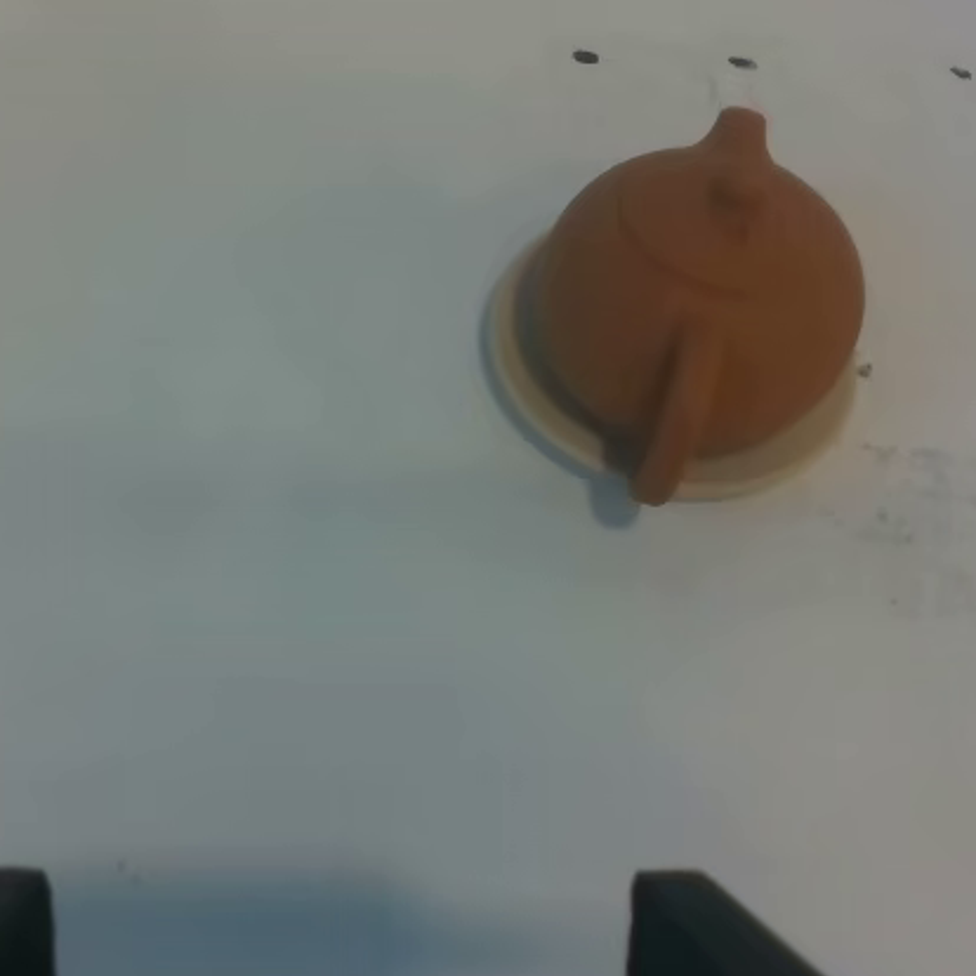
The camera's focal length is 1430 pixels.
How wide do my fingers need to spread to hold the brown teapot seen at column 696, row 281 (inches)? 3.4 inches
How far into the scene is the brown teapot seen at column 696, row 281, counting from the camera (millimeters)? 362 millimeters
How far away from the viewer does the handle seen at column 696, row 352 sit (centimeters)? 36.3 centimeters
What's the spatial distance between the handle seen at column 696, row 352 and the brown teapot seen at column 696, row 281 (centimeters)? 1.8 centimeters
